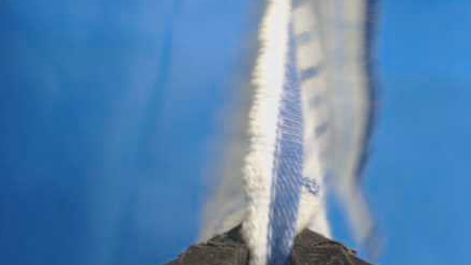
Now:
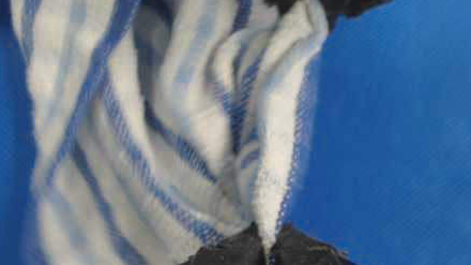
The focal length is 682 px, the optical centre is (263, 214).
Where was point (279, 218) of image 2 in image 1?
moved
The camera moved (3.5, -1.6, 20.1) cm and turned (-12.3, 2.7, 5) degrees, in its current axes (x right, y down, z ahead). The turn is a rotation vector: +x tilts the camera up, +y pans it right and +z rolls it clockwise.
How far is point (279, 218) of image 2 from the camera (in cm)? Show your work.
Same point in image 1: it moved, so can't triangulate
Depth ~ 13.7 cm
